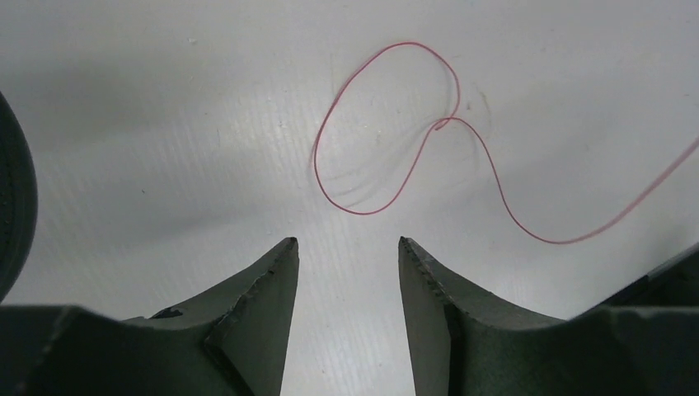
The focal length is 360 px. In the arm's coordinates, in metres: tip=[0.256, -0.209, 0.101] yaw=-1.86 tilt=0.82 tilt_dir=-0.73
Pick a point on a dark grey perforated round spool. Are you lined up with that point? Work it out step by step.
Dark grey perforated round spool: pixel (18, 179)
Going straight down, the gripper lands at: (293, 214)
Error right in the picture ≈ -0.133 m
Error up in the picture ≈ 0.027 m
Picture right, in the arm's axes = (cos(yaw), sin(yaw)) = (cos(-1.86), sin(-1.86)) = (-0.285, -0.958)
Picture up, in the arm's axes = (-sin(yaw), cos(yaw)) = (0.958, -0.285)
Move = error right · picture right + error up · picture up = -0.133 · (-0.285, -0.958) + 0.027 · (0.958, -0.285) = (0.064, 0.120) m
Target = tip + move = (0.256, -0.209) + (0.064, 0.120) = (0.320, -0.089) m
Length of the move = √(0.064² + 0.120²) = 0.136 m
Lined up (within 0.02 m)? 0.136 ≥ 0.02, so no
